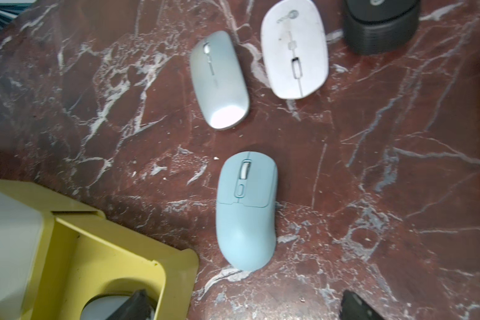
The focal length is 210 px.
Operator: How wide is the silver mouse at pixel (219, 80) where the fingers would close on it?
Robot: It's about 2 inches across.
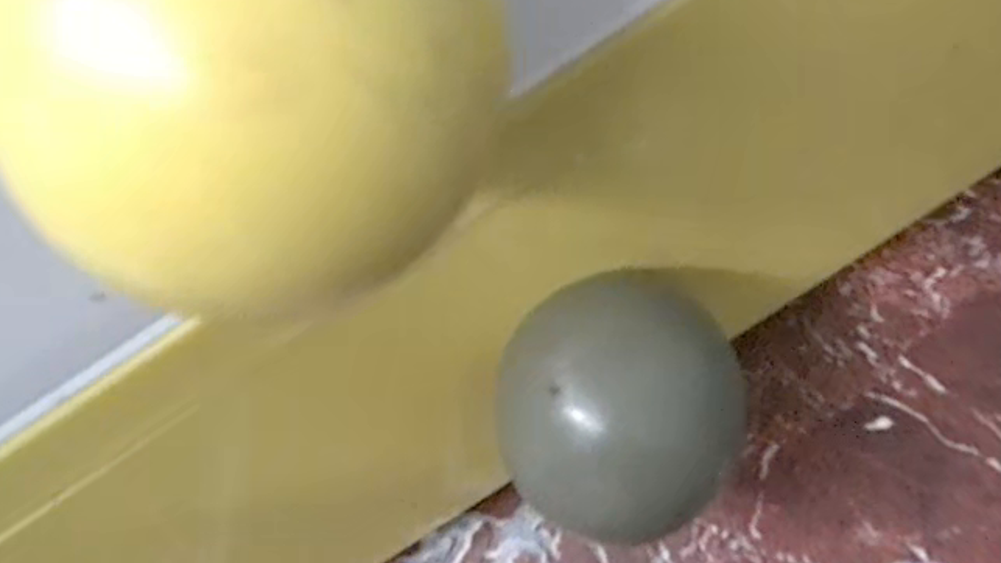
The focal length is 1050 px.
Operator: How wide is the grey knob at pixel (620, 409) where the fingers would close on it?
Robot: It's about 1 inch across.
